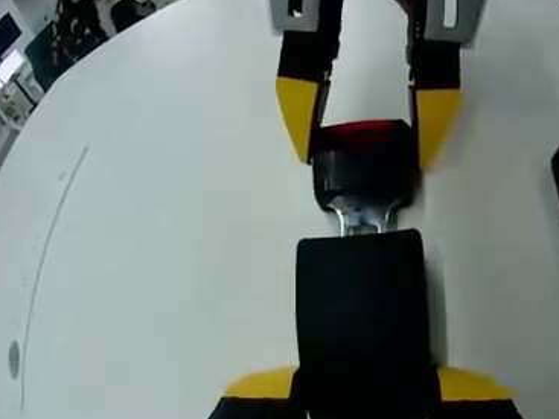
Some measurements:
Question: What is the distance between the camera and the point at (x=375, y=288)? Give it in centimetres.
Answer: Roughly 10.3 centimetres from the viewpoint.

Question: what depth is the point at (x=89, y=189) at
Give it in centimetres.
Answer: Somewhere near 27.7 centimetres.

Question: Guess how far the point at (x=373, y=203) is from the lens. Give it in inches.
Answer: It's roughly 5.7 inches from the lens.

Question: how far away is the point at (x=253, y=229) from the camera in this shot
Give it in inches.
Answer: I'd estimate 7.1 inches.

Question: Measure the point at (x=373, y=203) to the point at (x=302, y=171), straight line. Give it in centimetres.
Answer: Roughly 5.6 centimetres in a straight line.

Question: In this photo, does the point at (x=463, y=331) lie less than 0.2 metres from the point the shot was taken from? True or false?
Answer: True.

